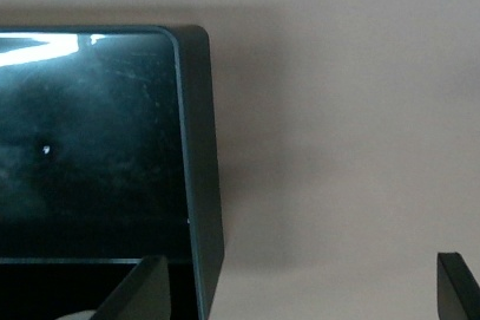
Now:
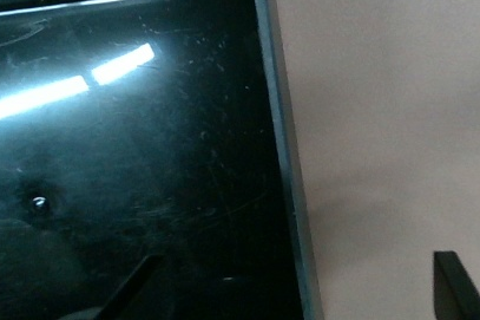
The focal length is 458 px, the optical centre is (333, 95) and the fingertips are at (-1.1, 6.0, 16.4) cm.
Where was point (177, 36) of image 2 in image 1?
[144, 57]
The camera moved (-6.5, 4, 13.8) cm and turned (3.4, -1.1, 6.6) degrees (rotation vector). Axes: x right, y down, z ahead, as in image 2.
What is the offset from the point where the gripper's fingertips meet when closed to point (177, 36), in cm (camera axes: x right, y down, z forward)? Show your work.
In image 1: (144, 57)
Lens distortion: small
Corrected for the turn = (144, 57) rotated by (-3.4, 1.1, -6.6) degrees = (153, 106)
Parallax in y = 106 - 36 = 70 px
Pixels from centre = 106 - 95 = 11 px
Depth = (focal length * move down - pixels from centre * move ahead) / parallax = (458 * 4 - 11 * 13.8) / 70 = (1832 - 151.8) / 70 = 1680.2 / 70 = 24.0 cm
Right of the camera = (x - centre x) * depth / focal length = (177 - 333) * 24.0 / 458 = -8.2 cm
Down from the camera = (y - centre y) * depth / focal length = (36 - 95) * 24.0 / 458 = -3.1 cm
From the fingertips = (right, down, depth) - fingertips = (-8.2, -3.1, 24.0) - (-1.1, 6.0, 16.4) = (-7.1, -9.1, 7.6) cm
Between the fingers? no
